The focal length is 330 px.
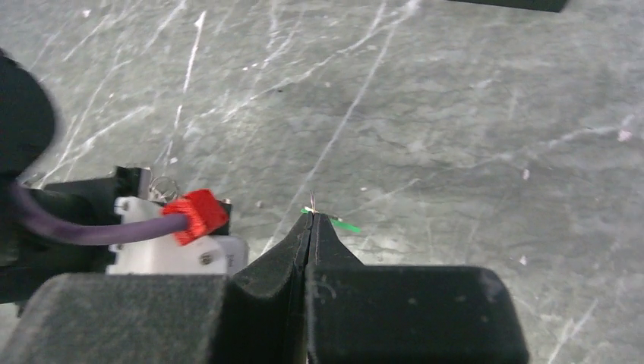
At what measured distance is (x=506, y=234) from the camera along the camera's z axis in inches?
9.97

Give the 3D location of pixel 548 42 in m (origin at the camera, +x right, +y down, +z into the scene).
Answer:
(0.186, -0.116, 0.274)

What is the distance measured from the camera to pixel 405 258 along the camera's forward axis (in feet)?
0.879

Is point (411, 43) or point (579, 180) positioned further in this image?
point (411, 43)

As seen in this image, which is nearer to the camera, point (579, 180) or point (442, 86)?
point (579, 180)

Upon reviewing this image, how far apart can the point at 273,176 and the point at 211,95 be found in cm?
11.8

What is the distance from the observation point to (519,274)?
0.807 feet

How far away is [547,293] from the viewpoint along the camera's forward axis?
23.9 cm

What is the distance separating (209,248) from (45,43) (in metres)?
0.474

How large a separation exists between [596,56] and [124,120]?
0.461 metres

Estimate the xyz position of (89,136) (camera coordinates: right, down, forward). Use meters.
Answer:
(-0.277, -0.051, 0.379)

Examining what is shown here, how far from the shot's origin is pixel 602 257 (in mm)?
235

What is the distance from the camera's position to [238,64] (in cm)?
34.7

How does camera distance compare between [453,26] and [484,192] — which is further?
[453,26]

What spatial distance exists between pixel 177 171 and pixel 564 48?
372mm

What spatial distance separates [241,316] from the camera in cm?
4.0

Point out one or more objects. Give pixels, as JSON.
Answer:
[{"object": "thin key", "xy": [340, 224]}]

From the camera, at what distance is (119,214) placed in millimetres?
174
